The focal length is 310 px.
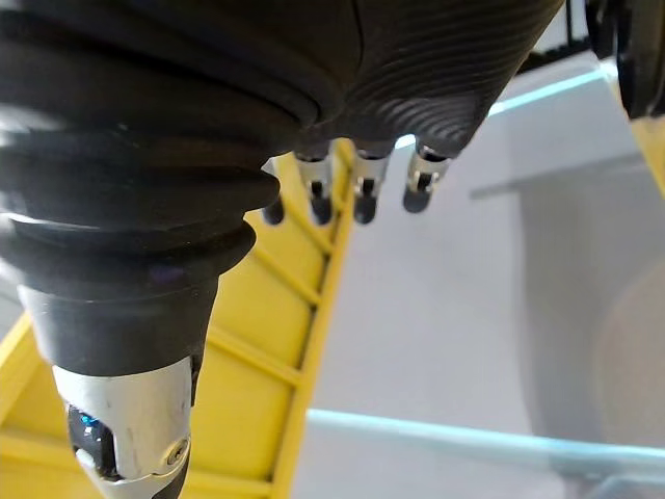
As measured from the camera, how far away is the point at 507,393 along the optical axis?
74.3 centimetres

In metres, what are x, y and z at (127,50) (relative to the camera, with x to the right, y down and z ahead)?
(-0.020, -0.021, 0.032)

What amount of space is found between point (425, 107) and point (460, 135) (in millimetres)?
21

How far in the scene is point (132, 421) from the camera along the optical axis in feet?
0.231

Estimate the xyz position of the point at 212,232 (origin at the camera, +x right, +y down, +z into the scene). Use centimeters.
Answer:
(-2.2, -0.6, 6.2)

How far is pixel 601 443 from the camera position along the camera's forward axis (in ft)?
2.020

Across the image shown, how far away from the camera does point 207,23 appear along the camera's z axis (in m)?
0.032

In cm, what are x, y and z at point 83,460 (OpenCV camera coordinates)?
(-5.2, 4.3, 6.7)

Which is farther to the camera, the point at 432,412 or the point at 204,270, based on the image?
the point at 432,412

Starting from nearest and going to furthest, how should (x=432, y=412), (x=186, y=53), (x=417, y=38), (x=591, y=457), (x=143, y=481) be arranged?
(x=186, y=53) < (x=417, y=38) < (x=143, y=481) < (x=591, y=457) < (x=432, y=412)

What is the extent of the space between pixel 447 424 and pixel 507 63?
868 millimetres

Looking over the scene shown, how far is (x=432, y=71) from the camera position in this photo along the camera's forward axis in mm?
66

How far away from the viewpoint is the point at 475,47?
62 millimetres

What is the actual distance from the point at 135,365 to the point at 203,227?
3.1 cm

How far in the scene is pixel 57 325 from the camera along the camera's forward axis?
0.049 m

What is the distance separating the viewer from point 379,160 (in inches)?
5.55

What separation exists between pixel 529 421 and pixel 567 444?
0.074 m

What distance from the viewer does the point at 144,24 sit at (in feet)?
0.097

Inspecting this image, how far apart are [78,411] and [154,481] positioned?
33 mm

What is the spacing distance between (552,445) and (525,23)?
33.43 inches

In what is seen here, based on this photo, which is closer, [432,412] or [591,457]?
[591,457]

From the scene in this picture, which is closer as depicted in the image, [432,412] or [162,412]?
[162,412]

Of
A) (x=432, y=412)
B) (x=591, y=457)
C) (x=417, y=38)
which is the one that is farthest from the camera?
(x=432, y=412)
